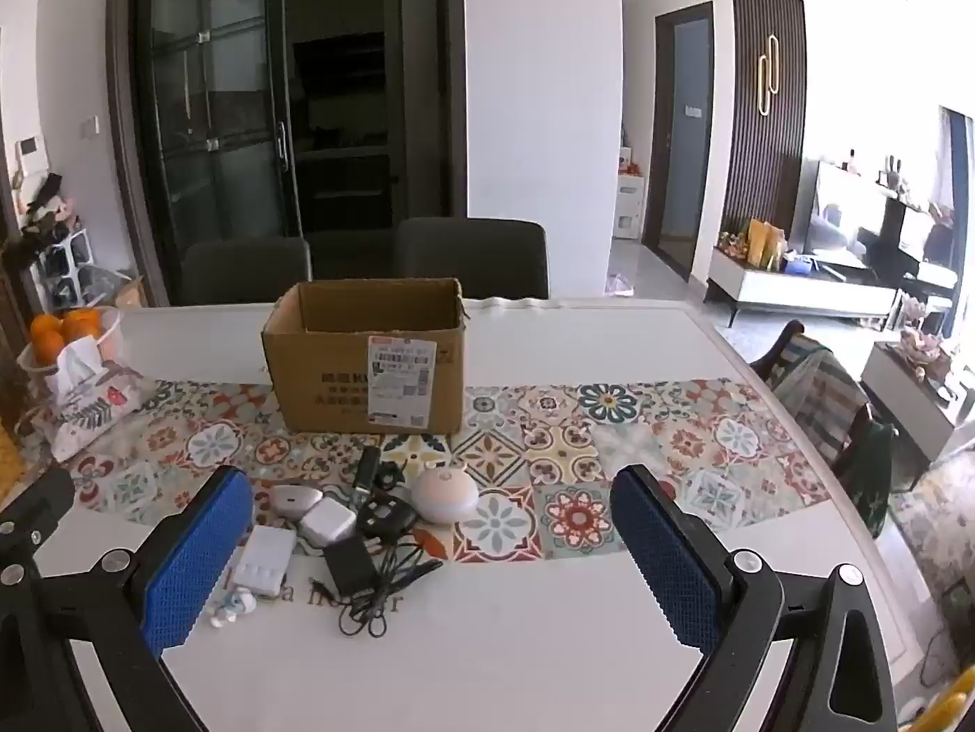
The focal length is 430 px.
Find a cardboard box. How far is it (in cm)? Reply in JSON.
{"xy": [333, 338], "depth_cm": 47.3}
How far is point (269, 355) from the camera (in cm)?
48.7
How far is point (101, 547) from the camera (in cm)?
36.3
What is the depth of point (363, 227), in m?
3.11
